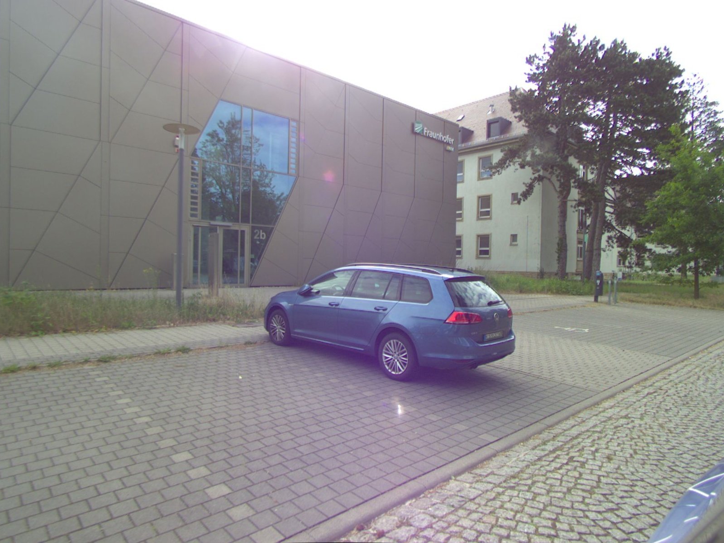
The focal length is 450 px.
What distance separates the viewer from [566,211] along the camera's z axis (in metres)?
40.5

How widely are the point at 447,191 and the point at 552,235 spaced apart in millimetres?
14781

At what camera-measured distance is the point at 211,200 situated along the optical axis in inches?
1637

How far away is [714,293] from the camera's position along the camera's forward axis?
2289 cm

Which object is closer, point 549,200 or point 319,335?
point 319,335

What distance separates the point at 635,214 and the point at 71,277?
1198 inches

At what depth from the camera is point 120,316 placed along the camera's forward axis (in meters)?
8.65

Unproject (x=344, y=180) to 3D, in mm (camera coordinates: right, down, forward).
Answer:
(-905, -4351, 22376)

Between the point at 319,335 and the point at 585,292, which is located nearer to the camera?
the point at 319,335

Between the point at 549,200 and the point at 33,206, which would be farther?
the point at 549,200

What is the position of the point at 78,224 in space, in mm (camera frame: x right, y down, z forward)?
(-9350, -1503, 14423)

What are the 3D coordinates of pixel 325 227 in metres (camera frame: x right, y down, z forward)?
(-1.78, -2.03, 21.63)

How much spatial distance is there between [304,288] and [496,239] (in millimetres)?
35526

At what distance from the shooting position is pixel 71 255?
14298mm

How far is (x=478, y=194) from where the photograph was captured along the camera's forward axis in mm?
41440

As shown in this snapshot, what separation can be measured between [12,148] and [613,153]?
111ft

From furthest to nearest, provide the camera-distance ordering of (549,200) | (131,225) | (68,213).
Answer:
(549,200) → (131,225) → (68,213)

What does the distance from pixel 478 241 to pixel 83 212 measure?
3353cm

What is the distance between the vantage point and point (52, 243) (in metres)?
13.9

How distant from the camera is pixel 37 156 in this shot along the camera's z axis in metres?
13.6

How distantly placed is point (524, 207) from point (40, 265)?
34.6 metres

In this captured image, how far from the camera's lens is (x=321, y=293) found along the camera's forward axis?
7.12 m

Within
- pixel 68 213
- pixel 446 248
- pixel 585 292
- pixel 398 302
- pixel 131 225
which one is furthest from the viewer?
pixel 446 248
